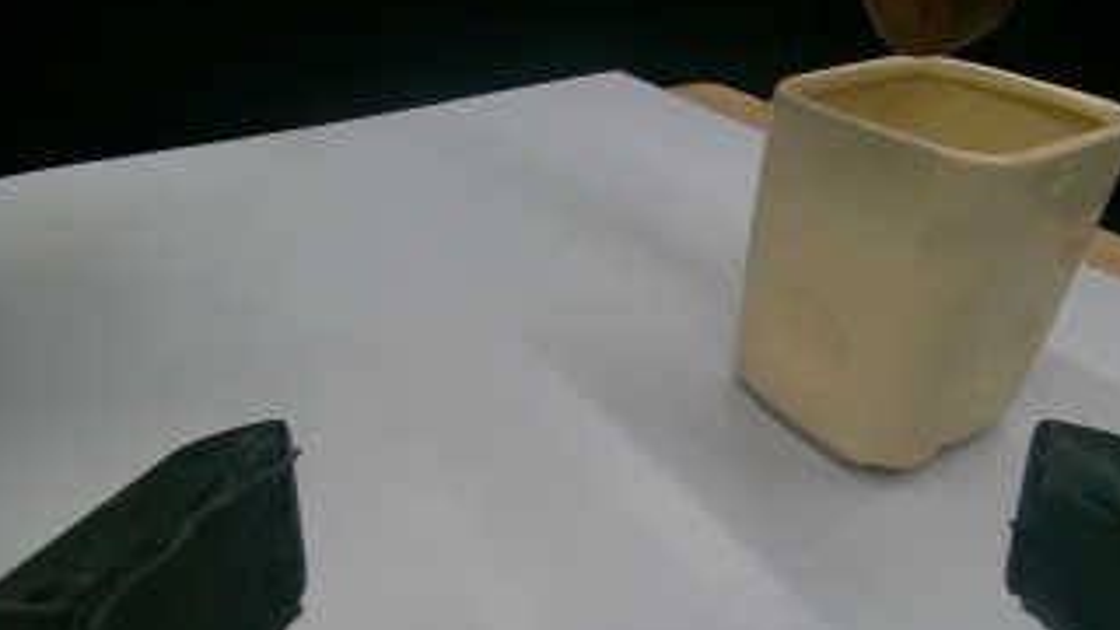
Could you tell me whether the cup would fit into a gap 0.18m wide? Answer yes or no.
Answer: yes
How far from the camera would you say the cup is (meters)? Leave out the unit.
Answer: 0.203
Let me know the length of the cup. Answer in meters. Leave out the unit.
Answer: 0.135
